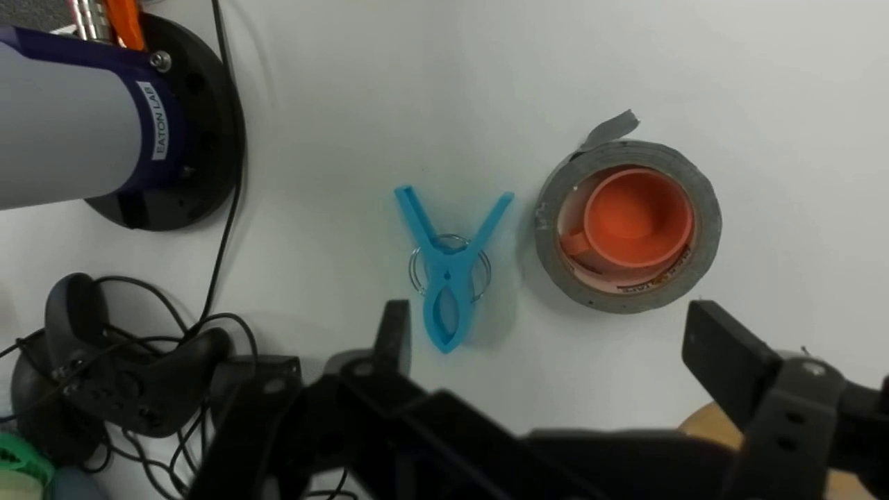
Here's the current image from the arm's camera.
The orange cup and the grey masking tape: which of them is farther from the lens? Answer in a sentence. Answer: The orange cup is the farther one.
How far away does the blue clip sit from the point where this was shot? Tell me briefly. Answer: Somewhere near 34.7 centimetres.
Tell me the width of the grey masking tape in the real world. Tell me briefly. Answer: About 10.4 centimetres across.
